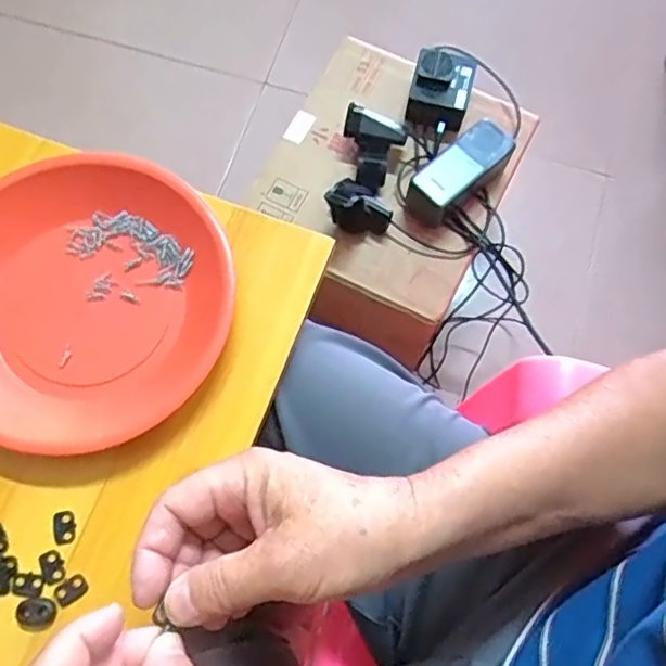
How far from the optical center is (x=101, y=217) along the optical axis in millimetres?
426

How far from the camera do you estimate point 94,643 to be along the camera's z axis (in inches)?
9.43

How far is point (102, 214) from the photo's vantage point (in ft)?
1.396

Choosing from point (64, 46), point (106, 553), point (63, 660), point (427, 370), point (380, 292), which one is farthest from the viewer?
point (64, 46)

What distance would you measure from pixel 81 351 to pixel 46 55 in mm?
1043

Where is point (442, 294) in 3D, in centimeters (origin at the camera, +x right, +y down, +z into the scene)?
(12.5, -4.4, 70.4)

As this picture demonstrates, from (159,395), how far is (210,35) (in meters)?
0.924

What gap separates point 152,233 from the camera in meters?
0.421

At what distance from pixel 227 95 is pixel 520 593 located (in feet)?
3.089

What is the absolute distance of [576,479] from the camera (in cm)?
30.9

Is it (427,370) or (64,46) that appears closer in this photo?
(427,370)

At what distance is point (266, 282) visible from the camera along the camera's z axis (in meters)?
0.422

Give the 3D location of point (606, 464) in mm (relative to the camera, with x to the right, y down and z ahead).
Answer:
(138, 67, 310)

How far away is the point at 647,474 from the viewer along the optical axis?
315 millimetres

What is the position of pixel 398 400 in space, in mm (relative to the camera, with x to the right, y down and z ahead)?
(47, 49, 441)

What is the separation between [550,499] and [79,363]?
0.292 metres

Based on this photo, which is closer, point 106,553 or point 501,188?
point 106,553

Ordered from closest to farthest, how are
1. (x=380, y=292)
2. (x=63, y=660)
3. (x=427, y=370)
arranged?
1. (x=63, y=660)
2. (x=380, y=292)
3. (x=427, y=370)

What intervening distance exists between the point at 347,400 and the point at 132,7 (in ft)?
3.552

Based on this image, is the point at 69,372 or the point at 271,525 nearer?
the point at 271,525

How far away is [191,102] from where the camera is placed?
3.586 feet

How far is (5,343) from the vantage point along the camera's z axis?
0.392m

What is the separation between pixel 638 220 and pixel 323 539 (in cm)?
93.4
